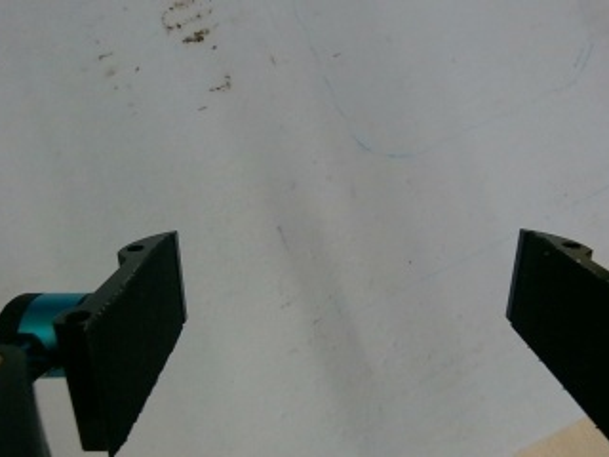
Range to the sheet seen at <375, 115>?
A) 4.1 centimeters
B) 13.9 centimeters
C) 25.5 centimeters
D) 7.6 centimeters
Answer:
C
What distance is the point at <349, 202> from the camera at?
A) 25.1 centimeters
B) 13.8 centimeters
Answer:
A
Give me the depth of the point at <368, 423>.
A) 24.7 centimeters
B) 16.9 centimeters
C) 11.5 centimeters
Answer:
A
